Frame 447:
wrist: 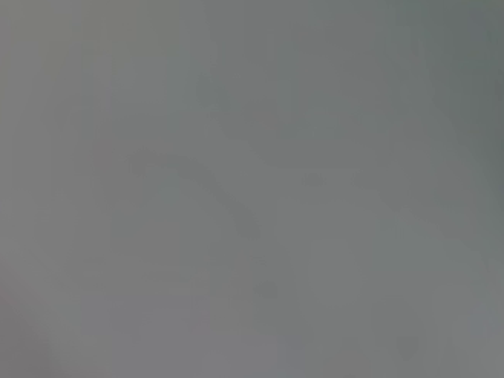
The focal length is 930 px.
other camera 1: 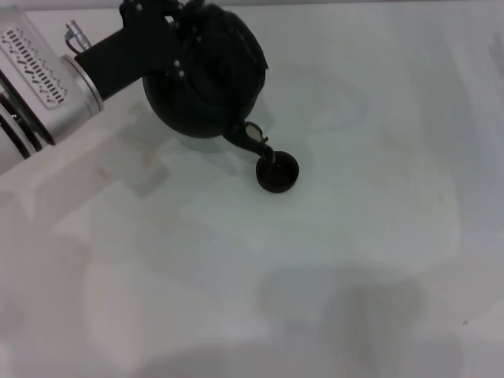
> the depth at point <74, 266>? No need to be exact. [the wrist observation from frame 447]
Estimated at 0.40 metres.
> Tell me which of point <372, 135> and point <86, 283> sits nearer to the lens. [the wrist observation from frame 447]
Going with point <86, 283>.
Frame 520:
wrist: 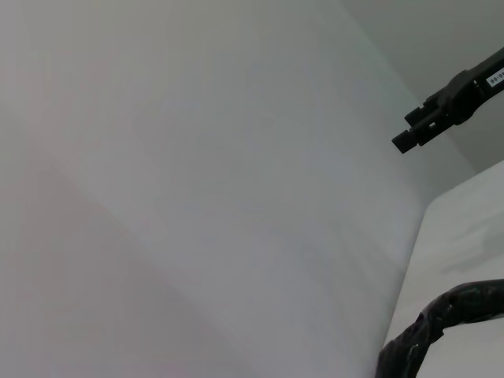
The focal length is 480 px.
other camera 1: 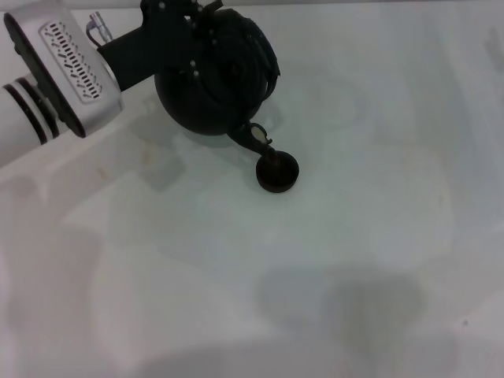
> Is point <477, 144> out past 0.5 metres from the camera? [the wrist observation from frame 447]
Yes
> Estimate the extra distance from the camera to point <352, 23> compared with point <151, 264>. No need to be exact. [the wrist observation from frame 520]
About 0.46 metres further away.
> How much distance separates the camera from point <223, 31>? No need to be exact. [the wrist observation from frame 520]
It's about 0.55 metres away.
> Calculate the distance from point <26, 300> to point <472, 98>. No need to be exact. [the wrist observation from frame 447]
Estimated: 0.47 metres.
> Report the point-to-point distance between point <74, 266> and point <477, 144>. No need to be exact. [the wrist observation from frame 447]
Around 0.41 metres.
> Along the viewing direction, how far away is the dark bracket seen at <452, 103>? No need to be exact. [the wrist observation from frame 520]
Roughly 0.37 metres.
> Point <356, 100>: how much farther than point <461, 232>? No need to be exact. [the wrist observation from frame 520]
About 0.13 metres.
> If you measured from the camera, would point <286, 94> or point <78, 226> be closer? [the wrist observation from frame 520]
That would be point <78, 226>.
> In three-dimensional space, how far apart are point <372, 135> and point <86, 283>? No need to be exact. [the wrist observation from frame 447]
~0.28 metres
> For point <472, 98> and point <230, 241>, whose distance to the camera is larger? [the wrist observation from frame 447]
Point <472, 98> is further away.
